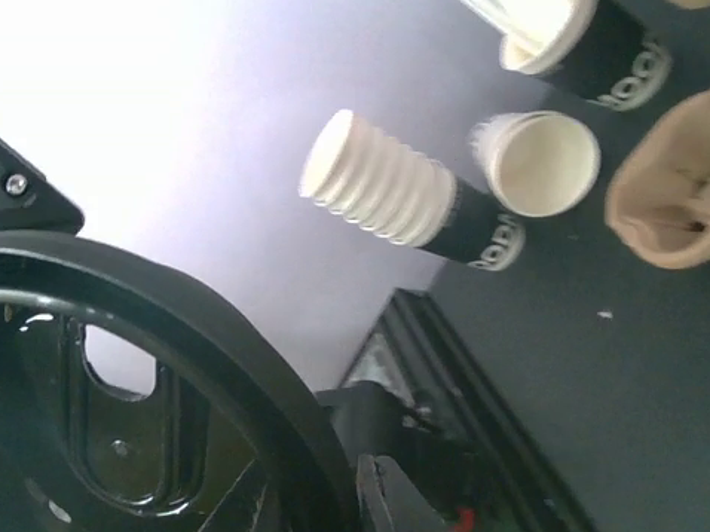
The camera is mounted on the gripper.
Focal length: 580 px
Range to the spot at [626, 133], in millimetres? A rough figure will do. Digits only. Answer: 511
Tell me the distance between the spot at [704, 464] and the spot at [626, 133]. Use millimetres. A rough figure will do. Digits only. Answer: 281
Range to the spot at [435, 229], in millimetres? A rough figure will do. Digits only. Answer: 543
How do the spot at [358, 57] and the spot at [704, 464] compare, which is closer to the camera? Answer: spot at [704, 464]
